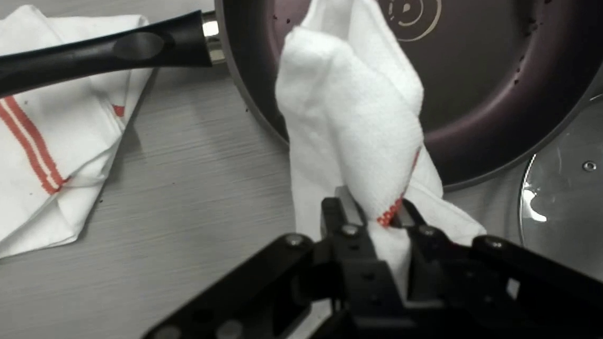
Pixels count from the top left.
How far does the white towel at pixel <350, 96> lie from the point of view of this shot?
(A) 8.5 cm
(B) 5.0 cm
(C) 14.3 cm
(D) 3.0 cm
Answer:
(C) 14.3 cm
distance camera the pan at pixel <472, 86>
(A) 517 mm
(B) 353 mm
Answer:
(B) 353 mm
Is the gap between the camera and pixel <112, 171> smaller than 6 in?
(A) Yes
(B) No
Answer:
(B) No
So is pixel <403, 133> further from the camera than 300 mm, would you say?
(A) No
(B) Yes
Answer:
(A) No
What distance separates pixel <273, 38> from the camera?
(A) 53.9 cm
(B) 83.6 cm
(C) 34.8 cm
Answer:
(C) 34.8 cm
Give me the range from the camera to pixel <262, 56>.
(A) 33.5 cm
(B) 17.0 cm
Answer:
(A) 33.5 cm
